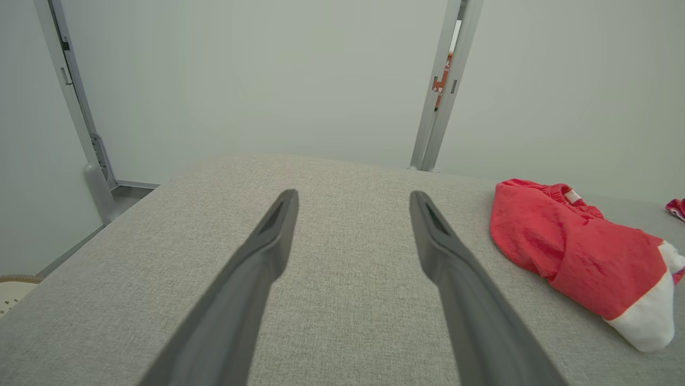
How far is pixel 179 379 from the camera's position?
5.0cm

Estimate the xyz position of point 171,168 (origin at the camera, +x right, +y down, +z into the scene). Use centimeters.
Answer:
(-54.6, -7.8, 85.4)

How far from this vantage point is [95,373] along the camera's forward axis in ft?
0.586

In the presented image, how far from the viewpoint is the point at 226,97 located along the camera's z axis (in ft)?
2.418

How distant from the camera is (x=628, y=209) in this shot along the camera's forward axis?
0.449m

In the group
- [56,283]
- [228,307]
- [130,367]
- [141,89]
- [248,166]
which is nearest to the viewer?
[228,307]

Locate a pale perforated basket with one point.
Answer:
(5,296)

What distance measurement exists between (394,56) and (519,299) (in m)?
0.610

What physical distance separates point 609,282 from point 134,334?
392mm

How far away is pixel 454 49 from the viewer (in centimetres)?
65.8

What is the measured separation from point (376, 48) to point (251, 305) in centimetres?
71.6

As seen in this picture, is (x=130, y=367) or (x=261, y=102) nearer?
(x=130, y=367)

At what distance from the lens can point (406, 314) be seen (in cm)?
23.2

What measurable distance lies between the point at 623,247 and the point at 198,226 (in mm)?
420

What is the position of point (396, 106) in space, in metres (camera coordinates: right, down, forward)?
(0.149, -0.236, 0.729)

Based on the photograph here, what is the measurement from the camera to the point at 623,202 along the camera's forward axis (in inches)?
18.77

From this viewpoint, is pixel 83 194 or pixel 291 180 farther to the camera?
pixel 83 194

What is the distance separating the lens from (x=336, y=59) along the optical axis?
67.6 centimetres
